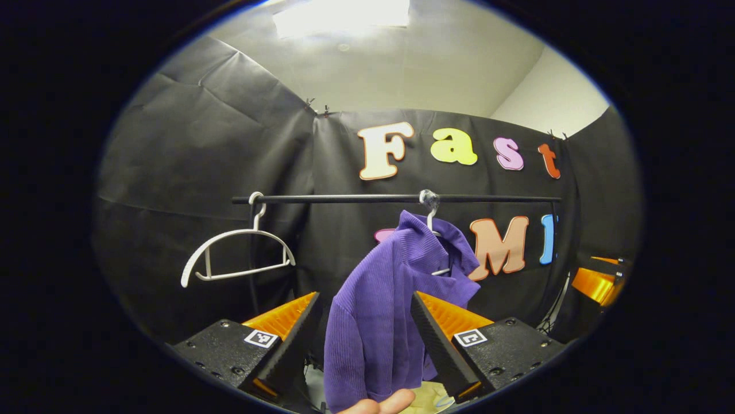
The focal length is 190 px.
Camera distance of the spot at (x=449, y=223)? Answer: ~34.2 cm.
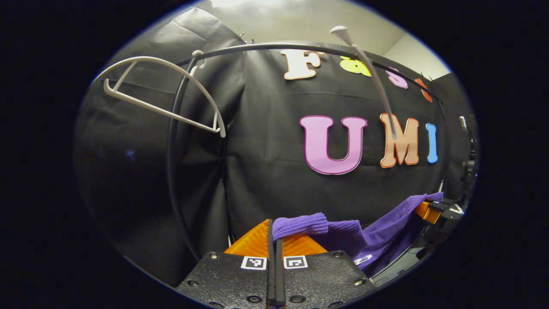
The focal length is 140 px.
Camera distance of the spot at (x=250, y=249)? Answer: ~7.8 cm.
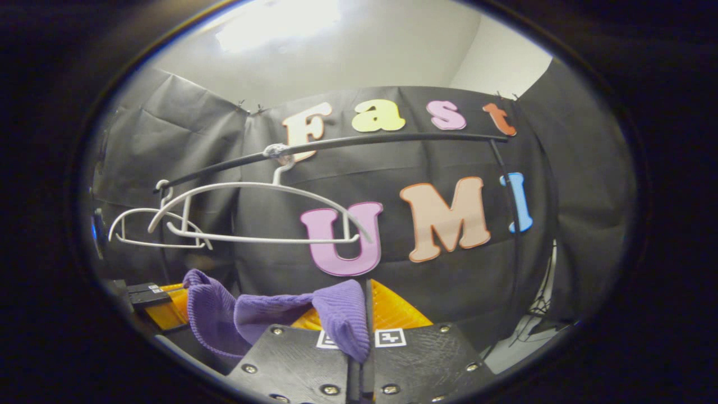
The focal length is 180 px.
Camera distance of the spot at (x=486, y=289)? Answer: ~50.7 cm.
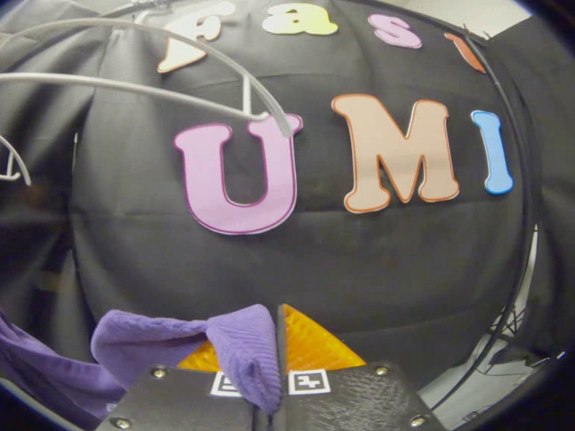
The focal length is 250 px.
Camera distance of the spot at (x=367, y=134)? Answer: ~47.5 cm.
